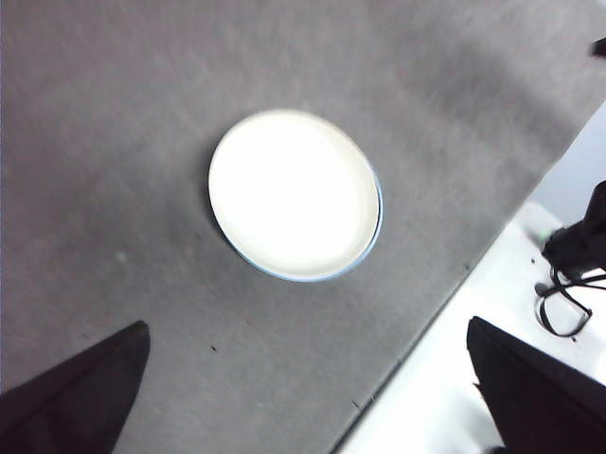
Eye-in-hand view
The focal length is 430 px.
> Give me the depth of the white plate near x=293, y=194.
51.5 cm
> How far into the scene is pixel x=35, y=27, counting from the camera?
52.8 cm
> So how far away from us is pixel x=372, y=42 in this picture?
63.9 cm
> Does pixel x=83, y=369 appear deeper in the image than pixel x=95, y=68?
no
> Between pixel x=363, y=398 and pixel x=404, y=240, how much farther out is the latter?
8.0 cm
